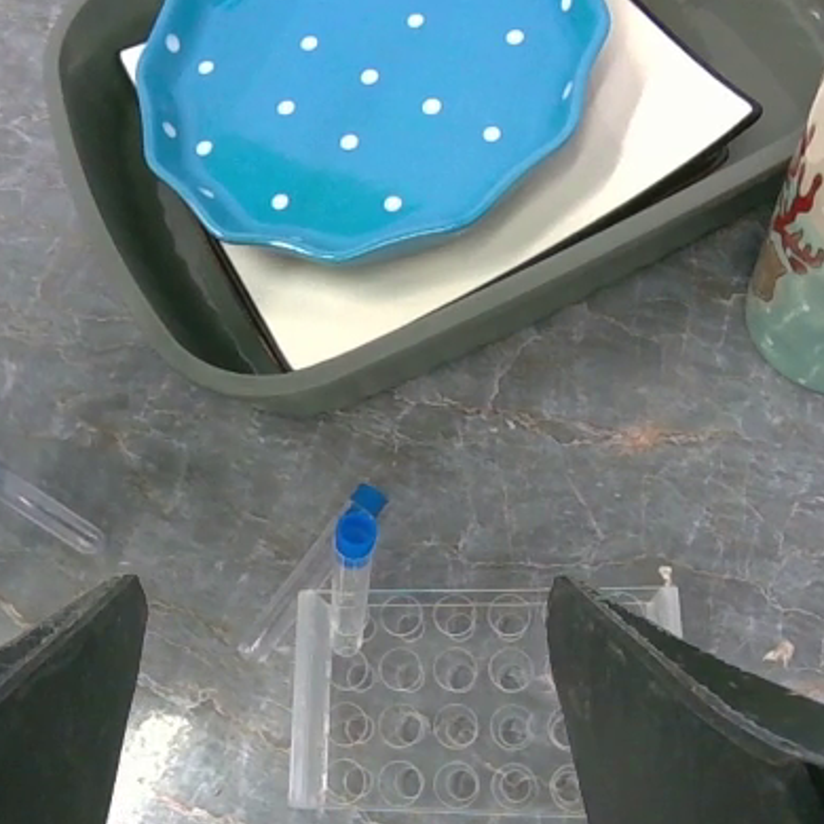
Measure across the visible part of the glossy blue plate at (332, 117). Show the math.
Real span ≈ 18.1 cm
Edges: (144, 120), (577, 120)
Apparent span = 577 - 144 = 433 px
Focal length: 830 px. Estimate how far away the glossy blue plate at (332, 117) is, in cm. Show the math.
Distance from the camera = focal length × real span / apparent span = 830 × 18.1 / 433 = 34.7 cm
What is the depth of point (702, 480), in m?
0.323
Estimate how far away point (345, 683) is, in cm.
32.1
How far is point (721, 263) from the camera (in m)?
0.351
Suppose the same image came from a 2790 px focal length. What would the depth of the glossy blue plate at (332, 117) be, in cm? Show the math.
Distance from the camera = focal length × real span / apparent span = 2790 × 18.1 / 433 = 116.6 cm
